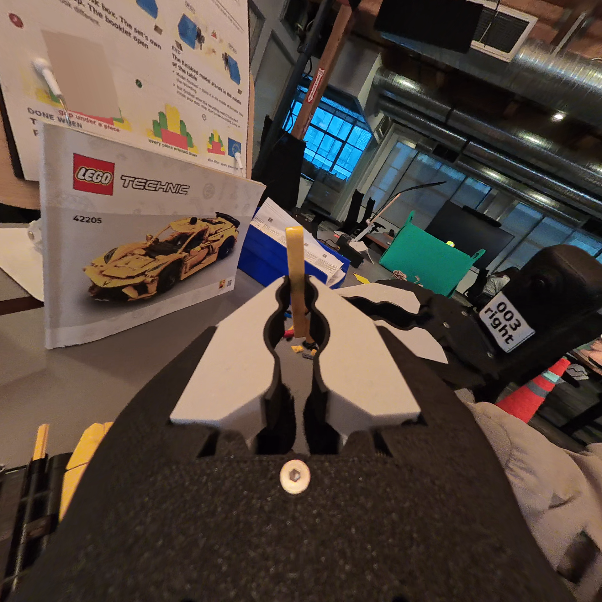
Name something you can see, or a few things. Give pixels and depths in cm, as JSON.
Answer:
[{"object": "grey table", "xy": [97, 374], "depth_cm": 23.8}, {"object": "white instruction poster", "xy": [136, 65], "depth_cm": 24.5}, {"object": "yellow beam", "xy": [295, 260], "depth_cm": 12.8}]

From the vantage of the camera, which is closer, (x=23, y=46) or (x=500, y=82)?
(x=23, y=46)

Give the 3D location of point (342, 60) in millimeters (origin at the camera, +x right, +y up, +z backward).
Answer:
(737, 4299, -4512)

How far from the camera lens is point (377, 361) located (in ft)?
0.263

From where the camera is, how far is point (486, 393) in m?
1.067

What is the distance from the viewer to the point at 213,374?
0.076 meters

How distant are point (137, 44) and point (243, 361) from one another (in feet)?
1.115

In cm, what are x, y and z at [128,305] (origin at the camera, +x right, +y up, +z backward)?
(-19.0, -0.5, -27.8)

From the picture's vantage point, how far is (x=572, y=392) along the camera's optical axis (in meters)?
3.359

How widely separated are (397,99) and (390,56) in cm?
66.7

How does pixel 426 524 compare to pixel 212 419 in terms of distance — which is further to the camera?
pixel 212 419

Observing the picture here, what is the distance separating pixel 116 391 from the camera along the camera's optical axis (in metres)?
0.234

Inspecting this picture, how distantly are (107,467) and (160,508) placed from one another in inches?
0.75

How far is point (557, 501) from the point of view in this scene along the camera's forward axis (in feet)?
0.778

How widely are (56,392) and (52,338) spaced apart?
0.173 ft

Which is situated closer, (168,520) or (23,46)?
(168,520)

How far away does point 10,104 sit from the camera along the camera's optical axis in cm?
17.9

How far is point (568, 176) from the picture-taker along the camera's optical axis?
12.719 ft
